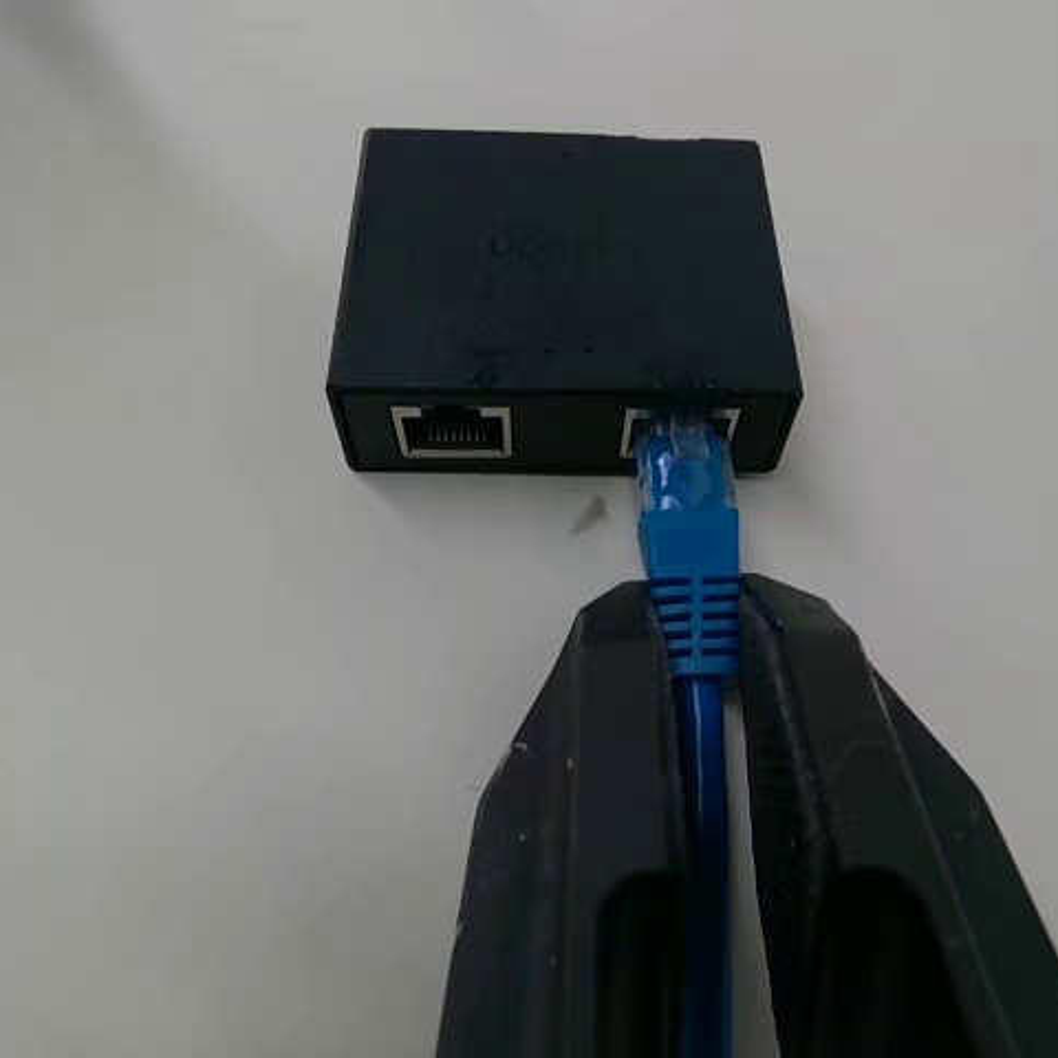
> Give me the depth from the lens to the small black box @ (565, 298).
Somewhere near 10.3 cm.
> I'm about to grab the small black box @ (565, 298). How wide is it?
Approximately 5.3 cm.
